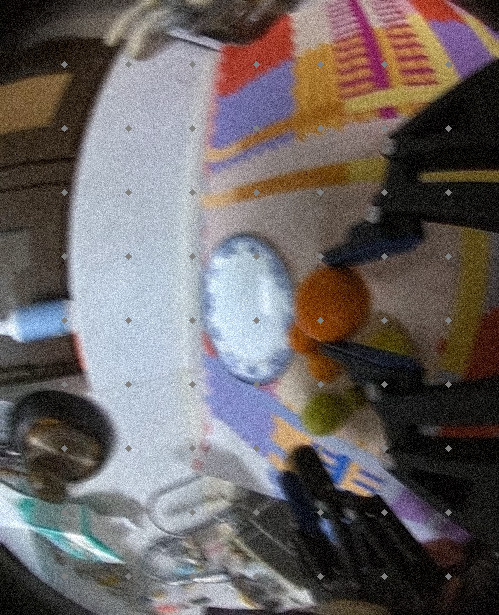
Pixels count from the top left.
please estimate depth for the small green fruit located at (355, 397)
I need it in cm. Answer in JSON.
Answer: {"estimate_cm": 20}
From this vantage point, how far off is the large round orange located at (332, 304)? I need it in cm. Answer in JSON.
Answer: {"estimate_cm": 11}
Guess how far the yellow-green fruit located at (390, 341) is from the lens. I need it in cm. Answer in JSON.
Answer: {"estimate_cm": 16}
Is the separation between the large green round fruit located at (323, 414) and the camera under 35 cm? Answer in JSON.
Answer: {"estimate": true}
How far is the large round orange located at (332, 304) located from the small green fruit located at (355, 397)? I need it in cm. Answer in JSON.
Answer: {"estimate_cm": 14}
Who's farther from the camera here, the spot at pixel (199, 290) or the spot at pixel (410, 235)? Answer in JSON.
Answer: {"estimate": "spot at pixel (199, 290)"}
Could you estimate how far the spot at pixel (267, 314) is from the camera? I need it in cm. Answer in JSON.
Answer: {"estimate_cm": 31}
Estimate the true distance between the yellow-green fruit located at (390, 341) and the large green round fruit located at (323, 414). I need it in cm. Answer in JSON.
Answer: {"estimate_cm": 11}
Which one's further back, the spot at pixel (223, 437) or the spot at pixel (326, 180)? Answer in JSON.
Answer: {"estimate": "spot at pixel (223, 437)"}
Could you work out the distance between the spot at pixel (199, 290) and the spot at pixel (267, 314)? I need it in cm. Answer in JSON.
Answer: {"estimate_cm": 17}
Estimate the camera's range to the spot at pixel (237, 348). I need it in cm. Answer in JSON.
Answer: {"estimate_cm": 37}
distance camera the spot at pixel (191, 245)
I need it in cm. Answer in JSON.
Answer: {"estimate_cm": 39}
